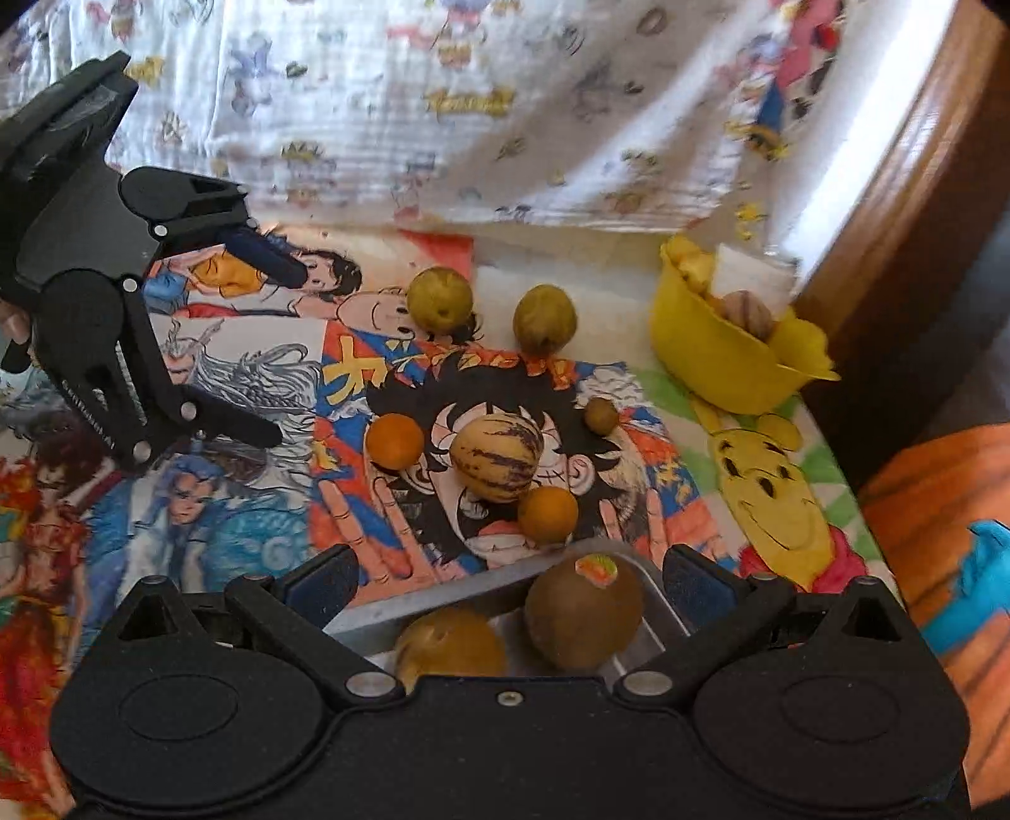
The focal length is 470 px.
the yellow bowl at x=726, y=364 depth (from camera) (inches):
14.7
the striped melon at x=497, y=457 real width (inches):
2.0
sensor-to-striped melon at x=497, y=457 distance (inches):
9.8
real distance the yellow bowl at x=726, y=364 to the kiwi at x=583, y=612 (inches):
10.7
